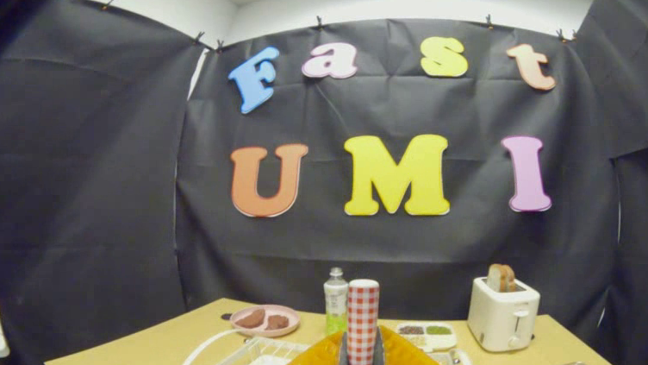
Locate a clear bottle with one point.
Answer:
[335, 301]

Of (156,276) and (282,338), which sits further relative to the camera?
(156,276)

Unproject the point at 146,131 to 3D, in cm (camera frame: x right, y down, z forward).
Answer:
(-74.9, -27.5, 96.5)

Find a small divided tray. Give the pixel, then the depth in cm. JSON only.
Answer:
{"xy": [427, 334], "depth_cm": 56.8}

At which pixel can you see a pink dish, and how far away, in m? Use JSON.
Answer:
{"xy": [265, 321], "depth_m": 0.718}

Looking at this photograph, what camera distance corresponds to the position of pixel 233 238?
100.7 cm

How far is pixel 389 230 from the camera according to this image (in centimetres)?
88.7

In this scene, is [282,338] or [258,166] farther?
[258,166]

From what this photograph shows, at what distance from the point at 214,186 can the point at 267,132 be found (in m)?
0.32

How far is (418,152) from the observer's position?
3.007 ft

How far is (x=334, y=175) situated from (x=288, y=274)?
43.4 cm

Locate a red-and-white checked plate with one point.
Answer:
(362, 345)

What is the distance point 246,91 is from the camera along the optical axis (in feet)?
3.75

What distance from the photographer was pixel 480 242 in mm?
781

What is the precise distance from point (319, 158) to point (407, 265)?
52.3 cm

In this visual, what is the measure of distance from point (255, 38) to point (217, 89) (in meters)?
0.39

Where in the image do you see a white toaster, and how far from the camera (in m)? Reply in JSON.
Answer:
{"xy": [503, 313], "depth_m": 0.443}

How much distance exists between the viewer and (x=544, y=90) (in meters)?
0.80

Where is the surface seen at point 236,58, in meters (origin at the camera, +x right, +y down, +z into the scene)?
(-0.469, -0.747, 1.246)

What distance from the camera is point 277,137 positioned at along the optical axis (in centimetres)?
106.1

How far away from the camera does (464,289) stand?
0.77 m

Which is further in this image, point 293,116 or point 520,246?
point 293,116
